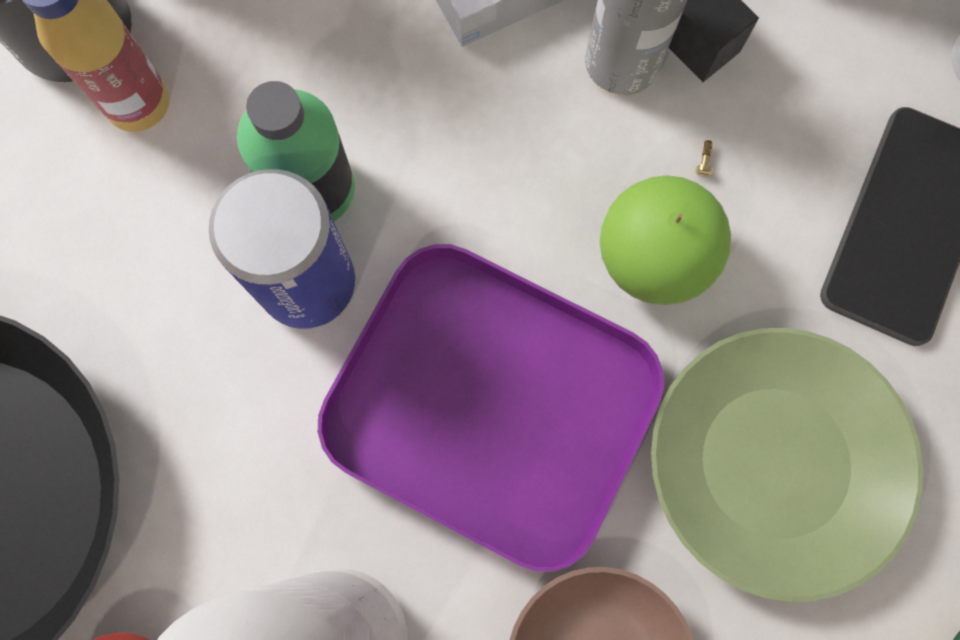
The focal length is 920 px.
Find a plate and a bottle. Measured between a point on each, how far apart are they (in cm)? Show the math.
Plate: pixel (787, 464), depth: about 59.2 cm
Bottle: pixel (296, 141), depth: about 52.9 cm
Gap in the image plane: about 35.9 cm
Depth gap = 59.2 - 52.9 = 6.3 cm
Distance = sqrt(gap in the image plane^2 + depth gap^2) = sqrt(35.9^2 + 6.3^2) = 36.4 cm
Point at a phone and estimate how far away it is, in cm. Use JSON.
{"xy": [902, 232], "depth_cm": 62.3}
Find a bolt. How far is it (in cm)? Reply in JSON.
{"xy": [705, 161], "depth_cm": 63.3}
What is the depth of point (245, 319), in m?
0.615
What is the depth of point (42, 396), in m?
0.599
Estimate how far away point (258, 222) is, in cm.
50.2
